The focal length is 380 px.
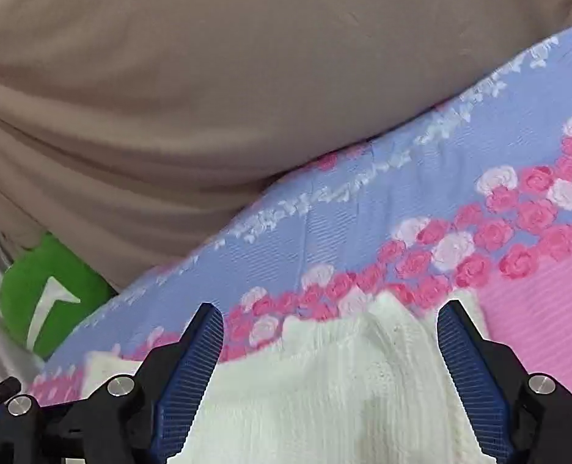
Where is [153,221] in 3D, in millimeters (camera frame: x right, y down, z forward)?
(-264, -19, 714)

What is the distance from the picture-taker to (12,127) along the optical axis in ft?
2.022

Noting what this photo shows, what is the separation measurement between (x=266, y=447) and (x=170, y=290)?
36.4 centimetres

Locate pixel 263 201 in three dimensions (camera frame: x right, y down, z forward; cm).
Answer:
(-3.6, -4.7, 59.0)

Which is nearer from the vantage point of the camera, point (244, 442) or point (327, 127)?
point (244, 442)

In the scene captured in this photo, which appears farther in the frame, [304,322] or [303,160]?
[303,160]

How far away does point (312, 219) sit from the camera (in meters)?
0.467

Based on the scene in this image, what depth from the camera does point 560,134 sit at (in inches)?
10.59

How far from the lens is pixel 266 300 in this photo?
0.408 metres

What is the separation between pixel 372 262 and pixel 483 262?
0.361 feet

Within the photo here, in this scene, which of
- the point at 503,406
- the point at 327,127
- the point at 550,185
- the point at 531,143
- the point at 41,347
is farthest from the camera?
the point at 41,347

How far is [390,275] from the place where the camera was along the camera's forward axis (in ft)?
1.013

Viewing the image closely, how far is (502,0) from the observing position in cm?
34.7

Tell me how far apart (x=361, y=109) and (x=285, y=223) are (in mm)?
190

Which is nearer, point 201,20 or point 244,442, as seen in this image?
point 244,442

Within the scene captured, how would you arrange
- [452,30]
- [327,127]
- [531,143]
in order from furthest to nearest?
[327,127], [452,30], [531,143]

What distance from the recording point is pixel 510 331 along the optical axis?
0.197 metres

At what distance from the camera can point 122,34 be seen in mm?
445

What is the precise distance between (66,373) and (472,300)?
2.423ft

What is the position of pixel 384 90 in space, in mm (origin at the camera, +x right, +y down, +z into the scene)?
(130, -191, 466)

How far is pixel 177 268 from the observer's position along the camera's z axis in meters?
0.610

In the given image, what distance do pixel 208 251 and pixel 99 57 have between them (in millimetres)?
345

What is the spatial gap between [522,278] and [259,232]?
0.360m
